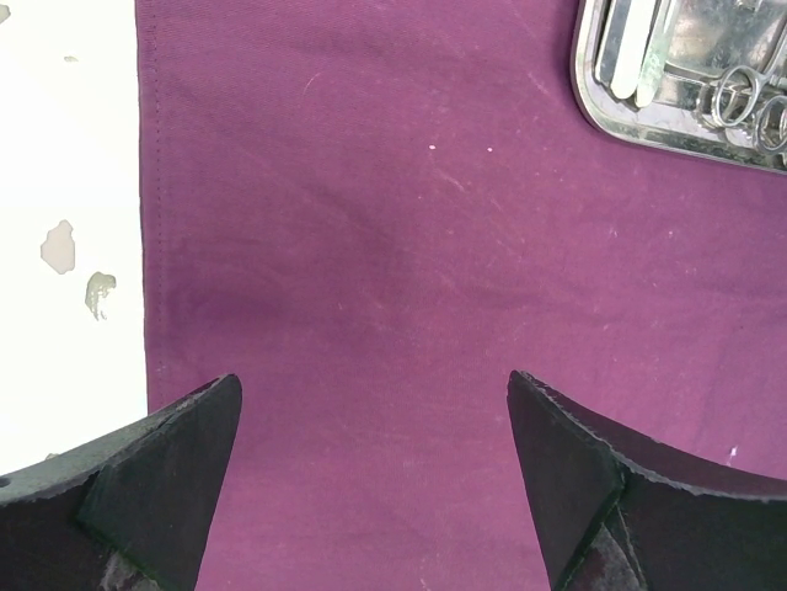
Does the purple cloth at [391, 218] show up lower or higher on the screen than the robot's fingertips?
higher

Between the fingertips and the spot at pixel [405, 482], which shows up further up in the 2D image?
the fingertips

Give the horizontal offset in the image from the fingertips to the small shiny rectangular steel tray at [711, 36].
right by 15.5 centimetres

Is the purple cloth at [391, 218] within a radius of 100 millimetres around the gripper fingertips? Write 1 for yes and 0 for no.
1

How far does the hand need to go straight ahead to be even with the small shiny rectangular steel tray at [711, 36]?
15.8 centimetres

